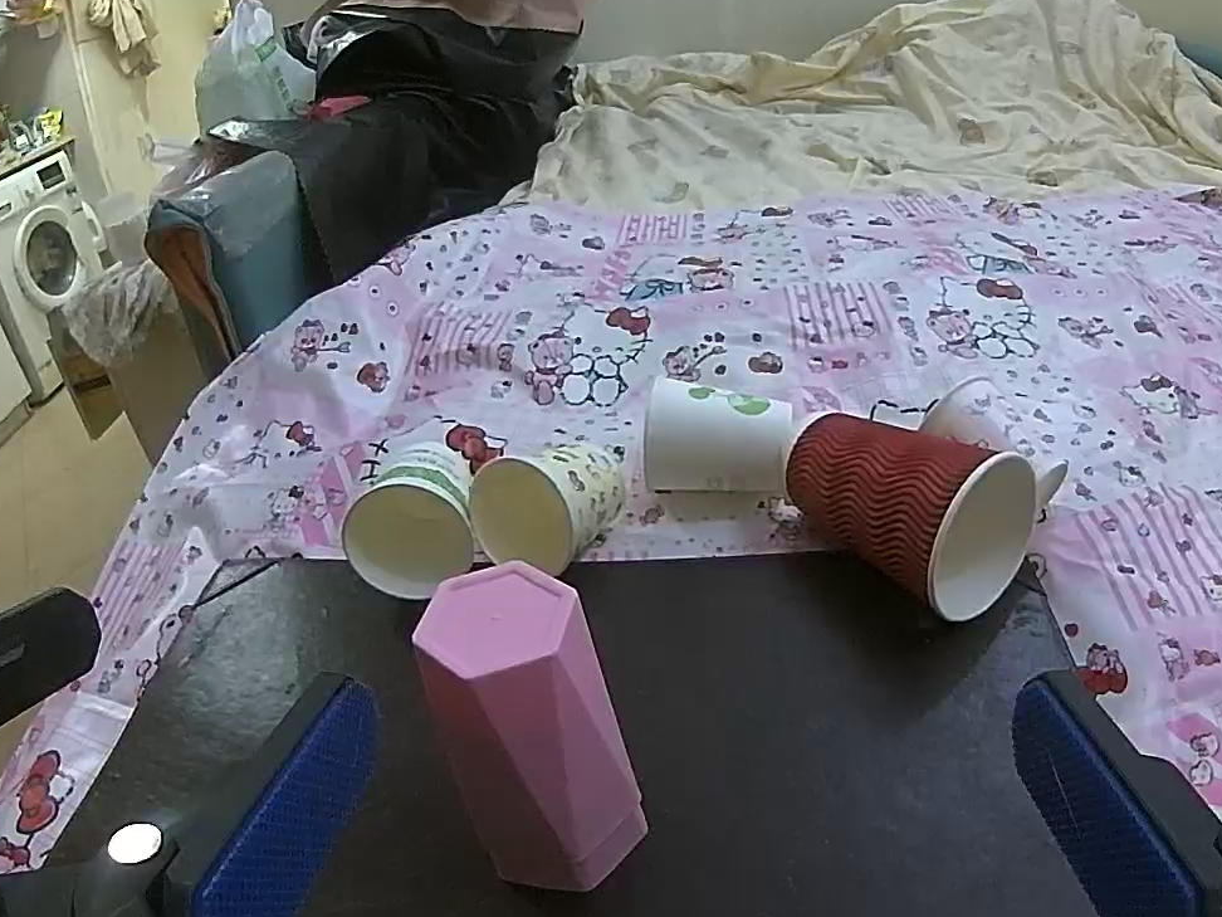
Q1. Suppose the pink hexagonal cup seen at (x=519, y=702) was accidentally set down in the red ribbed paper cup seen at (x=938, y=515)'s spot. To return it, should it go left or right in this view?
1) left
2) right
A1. 1

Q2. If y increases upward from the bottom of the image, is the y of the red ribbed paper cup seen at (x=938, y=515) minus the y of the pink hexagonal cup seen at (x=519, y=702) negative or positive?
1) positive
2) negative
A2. 1

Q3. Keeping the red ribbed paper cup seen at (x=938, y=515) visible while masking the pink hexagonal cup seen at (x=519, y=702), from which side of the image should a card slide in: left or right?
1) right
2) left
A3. 2

